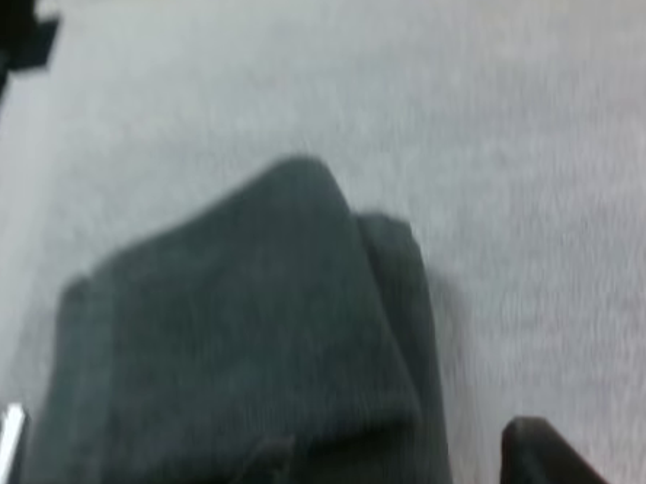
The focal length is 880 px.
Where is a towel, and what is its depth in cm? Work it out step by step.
Location: (272, 319)
Edges: (56, 356), (432, 336)
Size in pixels = √((432 - 56)² + (356 - 336)²) = 377 px
Physical size ≈ 15.4 cm
Depth = focal length · physical size / size in pixels = 880 · 15.4 / 377 = 35.9 cm
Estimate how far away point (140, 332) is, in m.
0.351
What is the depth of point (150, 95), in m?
0.557
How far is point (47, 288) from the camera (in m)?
0.439
